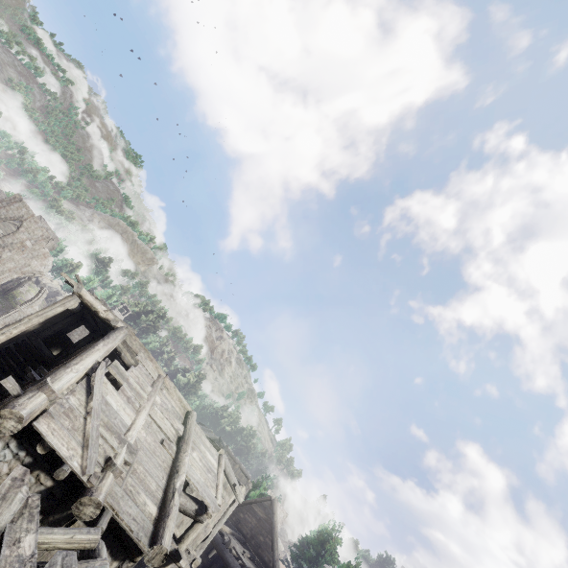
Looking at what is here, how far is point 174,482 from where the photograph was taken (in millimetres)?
9496

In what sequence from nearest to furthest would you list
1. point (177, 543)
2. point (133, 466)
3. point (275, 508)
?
point (133, 466) → point (177, 543) → point (275, 508)

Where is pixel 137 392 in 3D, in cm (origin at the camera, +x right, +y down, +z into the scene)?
(-519, 383, 1083)

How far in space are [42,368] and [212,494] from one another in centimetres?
789

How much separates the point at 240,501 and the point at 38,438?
1027 centimetres

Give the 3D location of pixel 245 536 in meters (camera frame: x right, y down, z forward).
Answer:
(-2.71, 17.03, 20.99)

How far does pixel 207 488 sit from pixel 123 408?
4.62 metres

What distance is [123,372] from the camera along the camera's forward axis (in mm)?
10792

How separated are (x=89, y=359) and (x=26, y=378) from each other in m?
6.82

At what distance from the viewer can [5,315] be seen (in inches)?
1321

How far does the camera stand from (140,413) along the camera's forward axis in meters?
10.2

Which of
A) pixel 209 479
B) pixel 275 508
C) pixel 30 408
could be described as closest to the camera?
pixel 30 408

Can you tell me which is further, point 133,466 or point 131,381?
point 131,381

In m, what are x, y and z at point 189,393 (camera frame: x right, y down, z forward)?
(-21.90, 25.09, 70.45)

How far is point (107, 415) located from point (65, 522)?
2.45 meters

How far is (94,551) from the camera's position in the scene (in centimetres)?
473

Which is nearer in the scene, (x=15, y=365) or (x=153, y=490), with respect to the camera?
(x=153, y=490)

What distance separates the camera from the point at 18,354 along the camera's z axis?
1349 cm

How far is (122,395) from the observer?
1004 cm

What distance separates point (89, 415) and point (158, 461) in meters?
2.97

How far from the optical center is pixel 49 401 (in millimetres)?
7207

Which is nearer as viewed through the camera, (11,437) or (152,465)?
(11,437)

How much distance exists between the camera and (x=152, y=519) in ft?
26.7
